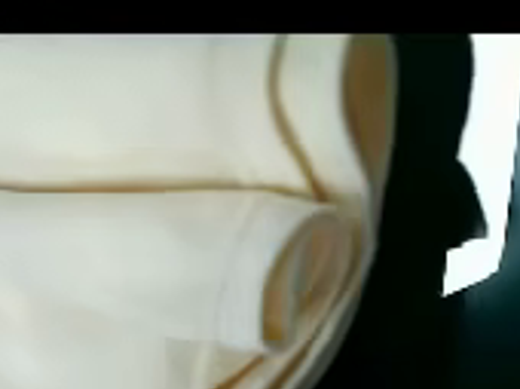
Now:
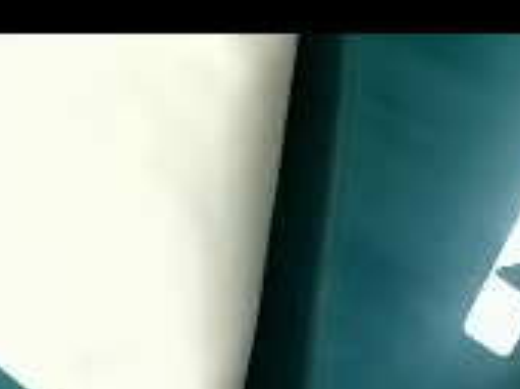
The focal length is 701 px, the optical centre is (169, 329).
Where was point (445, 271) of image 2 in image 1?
out of view
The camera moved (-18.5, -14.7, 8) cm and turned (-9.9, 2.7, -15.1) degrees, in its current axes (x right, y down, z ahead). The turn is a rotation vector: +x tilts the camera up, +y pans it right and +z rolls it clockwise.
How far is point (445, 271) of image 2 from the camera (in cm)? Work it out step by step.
Match in image 1: out of view, so can't triangulate
Estimated depth ≈ 18.5 cm
